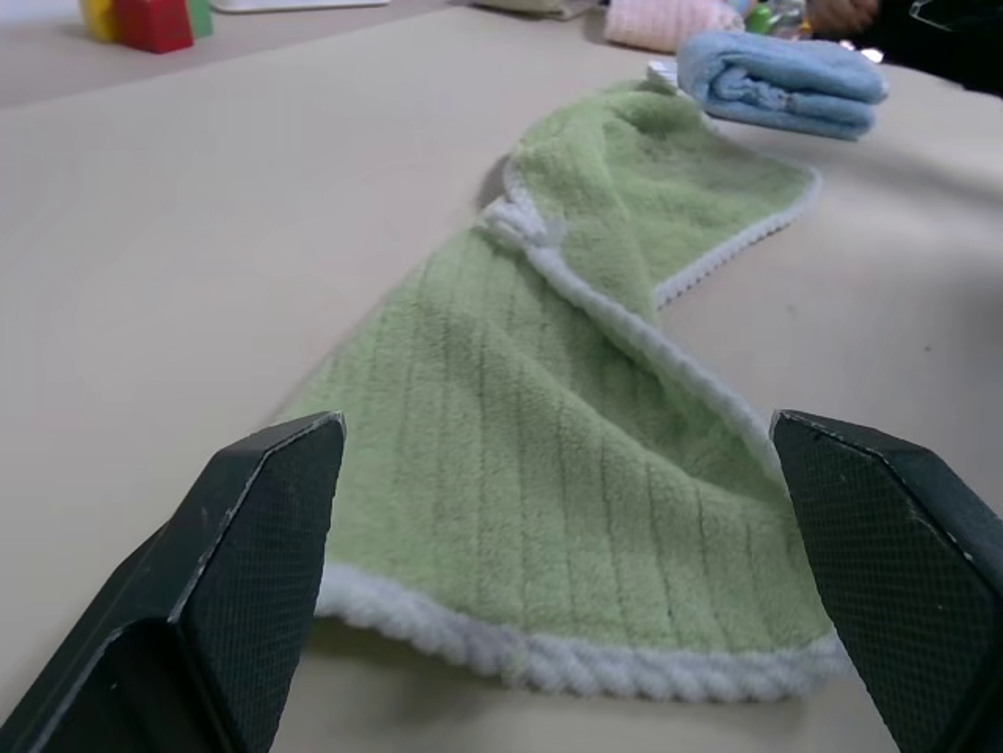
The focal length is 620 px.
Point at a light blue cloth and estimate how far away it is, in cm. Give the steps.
Position in the image: (782, 79)
Opposite edges: (677, 67), (886, 98)
Size in pixels = √((886 - 677)² + (98 - 67)²) = 211 px
Actual size ≈ 16.9 cm
Depth = focal length · actual size / size in pixels = 620 · 16.9 / 211 = 49.7 cm
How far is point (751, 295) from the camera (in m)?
0.27
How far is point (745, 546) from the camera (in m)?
0.16
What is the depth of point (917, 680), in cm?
6.6
